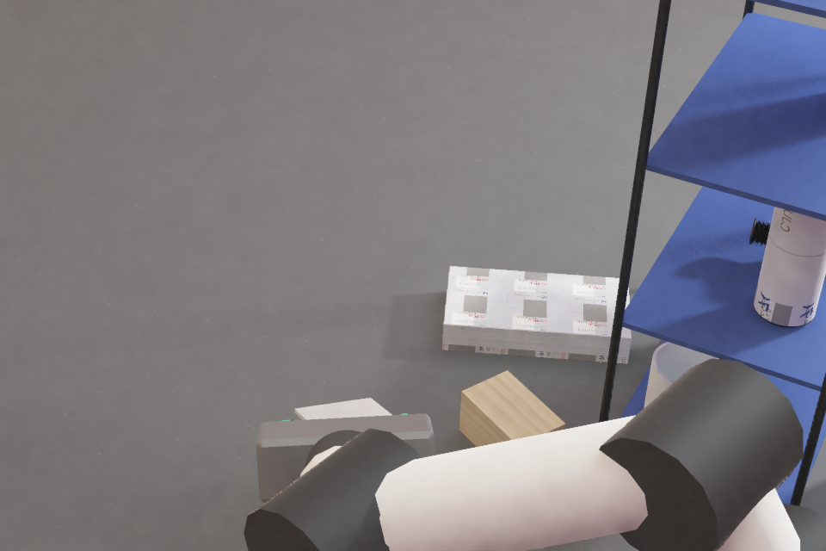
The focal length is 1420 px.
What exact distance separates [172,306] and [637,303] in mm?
515

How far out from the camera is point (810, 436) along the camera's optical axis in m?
1.20

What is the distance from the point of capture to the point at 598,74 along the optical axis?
1906 mm

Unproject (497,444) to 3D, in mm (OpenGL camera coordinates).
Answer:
(58, -116, -970)

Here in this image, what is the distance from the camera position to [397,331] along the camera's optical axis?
147.1 cm

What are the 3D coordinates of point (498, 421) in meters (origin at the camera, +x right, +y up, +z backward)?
(0.078, -0.134, -1.297)

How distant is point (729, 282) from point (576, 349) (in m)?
0.21

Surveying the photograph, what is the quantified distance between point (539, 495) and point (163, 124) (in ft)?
3.26

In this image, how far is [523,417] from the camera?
1.30 meters

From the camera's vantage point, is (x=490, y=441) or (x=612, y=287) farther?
(x=612, y=287)

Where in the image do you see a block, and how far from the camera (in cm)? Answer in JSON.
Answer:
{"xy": [504, 411], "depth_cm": 130.7}

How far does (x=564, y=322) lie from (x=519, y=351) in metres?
0.05

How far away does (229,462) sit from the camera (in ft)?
4.32

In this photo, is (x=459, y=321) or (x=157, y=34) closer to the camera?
(x=459, y=321)

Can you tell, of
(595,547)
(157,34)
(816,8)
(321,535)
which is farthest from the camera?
(157,34)

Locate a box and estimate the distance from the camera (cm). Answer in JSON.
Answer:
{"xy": [532, 314], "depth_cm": 144.3}

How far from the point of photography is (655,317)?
1.23 metres

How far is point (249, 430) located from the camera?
4.431 ft

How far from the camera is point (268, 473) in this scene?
3.639 ft
